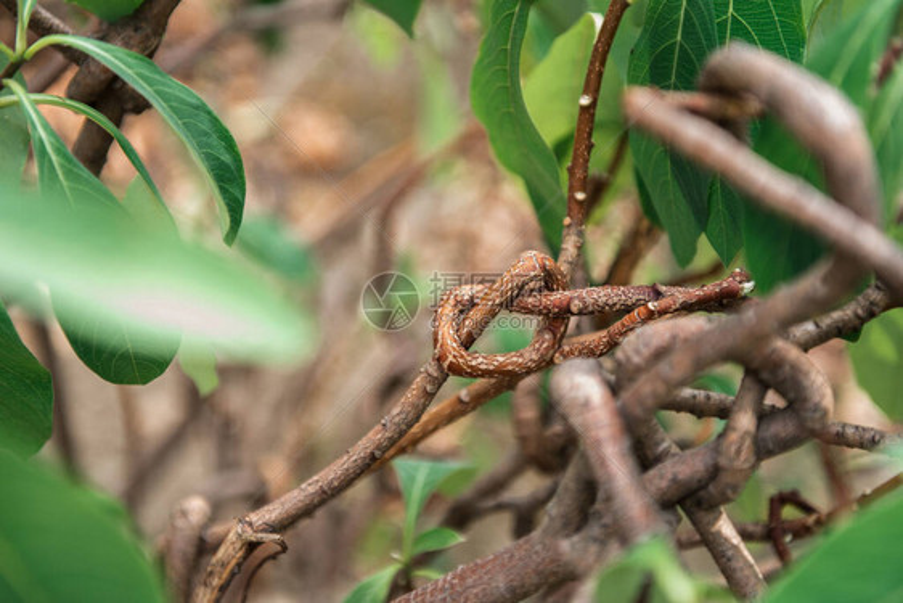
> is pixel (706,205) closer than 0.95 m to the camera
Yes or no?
Yes
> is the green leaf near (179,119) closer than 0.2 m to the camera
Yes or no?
No
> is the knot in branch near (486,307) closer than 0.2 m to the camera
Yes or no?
No
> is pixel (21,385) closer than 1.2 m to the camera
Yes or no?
Yes
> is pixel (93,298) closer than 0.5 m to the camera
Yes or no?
Yes
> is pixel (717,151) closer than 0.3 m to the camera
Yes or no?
No
